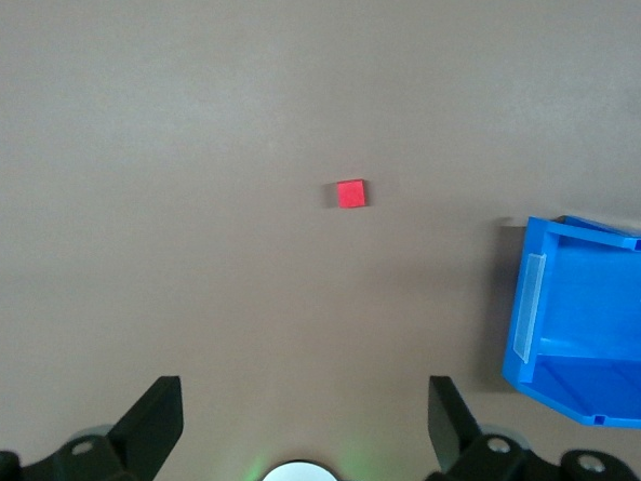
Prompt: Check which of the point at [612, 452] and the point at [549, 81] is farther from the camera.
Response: The point at [612, 452] is the farther one.

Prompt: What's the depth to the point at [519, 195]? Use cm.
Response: 58.9 centimetres from the camera.

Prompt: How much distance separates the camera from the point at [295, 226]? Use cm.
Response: Estimated at 61.6 centimetres.

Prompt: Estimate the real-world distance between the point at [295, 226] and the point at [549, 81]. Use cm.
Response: Approximately 40.5 centimetres.

